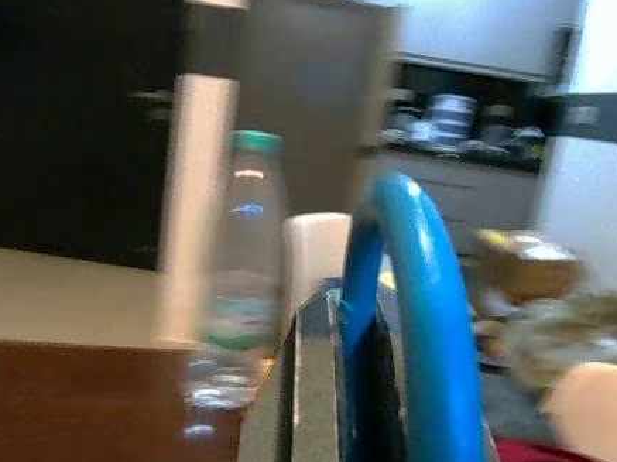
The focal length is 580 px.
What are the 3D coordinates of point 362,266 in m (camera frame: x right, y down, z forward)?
(0.008, 0.005, 0.090)

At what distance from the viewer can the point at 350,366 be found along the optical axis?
0.086 metres

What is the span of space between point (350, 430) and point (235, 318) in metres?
0.509

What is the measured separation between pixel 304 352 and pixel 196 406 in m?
0.534

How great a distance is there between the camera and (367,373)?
8.4 cm

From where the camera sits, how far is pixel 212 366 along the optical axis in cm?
60.0

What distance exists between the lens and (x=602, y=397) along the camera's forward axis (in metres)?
0.808

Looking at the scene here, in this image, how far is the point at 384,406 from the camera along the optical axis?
0.076 meters

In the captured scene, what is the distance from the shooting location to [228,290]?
1.881 ft

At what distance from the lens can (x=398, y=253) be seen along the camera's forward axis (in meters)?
0.069

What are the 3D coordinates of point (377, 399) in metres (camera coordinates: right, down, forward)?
(0.009, 0.023, 0.078)

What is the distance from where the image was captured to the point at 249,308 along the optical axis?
0.569m

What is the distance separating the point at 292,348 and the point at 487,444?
3.1cm

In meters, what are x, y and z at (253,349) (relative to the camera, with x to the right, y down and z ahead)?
(-0.056, 0.119, 0.581)

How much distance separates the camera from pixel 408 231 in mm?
69
